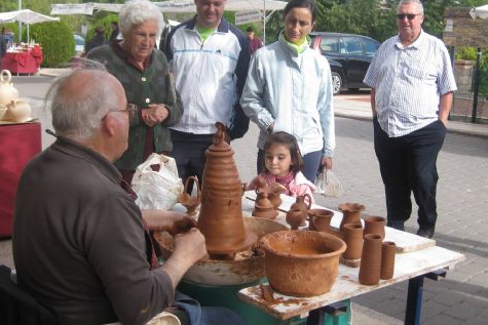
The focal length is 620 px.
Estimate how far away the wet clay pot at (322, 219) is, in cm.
260.0
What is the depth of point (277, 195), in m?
3.025
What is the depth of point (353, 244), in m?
2.420
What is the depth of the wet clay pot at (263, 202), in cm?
291.6
